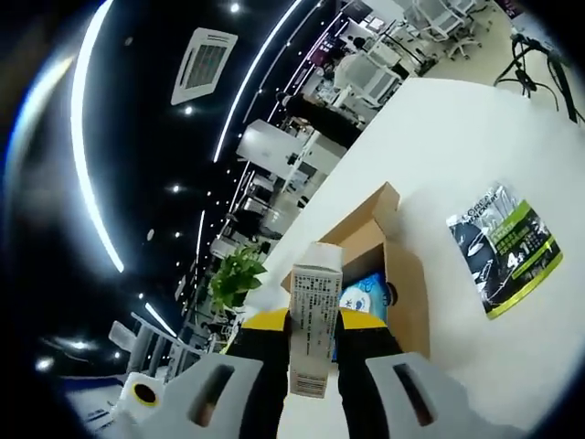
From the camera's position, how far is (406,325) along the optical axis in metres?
0.174

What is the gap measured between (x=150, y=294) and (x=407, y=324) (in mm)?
4879

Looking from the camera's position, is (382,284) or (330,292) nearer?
(330,292)

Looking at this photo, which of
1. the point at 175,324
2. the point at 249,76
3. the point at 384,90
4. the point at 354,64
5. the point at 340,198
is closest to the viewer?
the point at 340,198

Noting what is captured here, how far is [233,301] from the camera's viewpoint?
2.504ft

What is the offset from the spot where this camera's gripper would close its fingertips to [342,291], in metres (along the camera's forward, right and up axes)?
(0.210, 0.052, -0.069)

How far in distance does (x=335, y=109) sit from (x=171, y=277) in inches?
206.47

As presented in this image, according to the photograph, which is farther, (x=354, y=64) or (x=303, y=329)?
(x=354, y=64)

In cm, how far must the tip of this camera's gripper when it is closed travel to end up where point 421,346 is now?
16.1

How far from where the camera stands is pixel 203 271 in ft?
17.116

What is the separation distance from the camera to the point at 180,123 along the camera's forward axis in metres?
2.159

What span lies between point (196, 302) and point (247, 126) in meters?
5.512

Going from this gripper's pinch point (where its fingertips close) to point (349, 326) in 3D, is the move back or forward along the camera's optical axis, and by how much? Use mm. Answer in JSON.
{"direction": "back", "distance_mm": 43}

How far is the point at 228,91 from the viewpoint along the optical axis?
2.760m

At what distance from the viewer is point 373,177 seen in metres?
0.544

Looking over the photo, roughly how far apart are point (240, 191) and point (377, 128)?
5.566 metres

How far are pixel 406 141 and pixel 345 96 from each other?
2.592 metres

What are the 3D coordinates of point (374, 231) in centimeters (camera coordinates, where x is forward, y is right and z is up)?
(36.3, 13.0, -1.6)

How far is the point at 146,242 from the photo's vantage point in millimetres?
2634

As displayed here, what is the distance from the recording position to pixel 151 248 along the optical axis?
2.834m

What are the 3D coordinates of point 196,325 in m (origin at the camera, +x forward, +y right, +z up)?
(4.457, -3.351, -3.032)

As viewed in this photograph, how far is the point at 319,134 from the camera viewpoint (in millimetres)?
2992

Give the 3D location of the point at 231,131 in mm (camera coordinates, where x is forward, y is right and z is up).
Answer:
(4353, -2005, 2434)

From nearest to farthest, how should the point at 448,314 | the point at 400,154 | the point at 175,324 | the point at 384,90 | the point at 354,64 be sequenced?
the point at 448,314, the point at 400,154, the point at 354,64, the point at 384,90, the point at 175,324

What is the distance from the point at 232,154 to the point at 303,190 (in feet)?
8.101

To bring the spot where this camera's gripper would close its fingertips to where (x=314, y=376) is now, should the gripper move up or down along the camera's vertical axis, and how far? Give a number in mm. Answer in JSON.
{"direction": "down", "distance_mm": 53}

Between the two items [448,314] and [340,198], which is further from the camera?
[340,198]
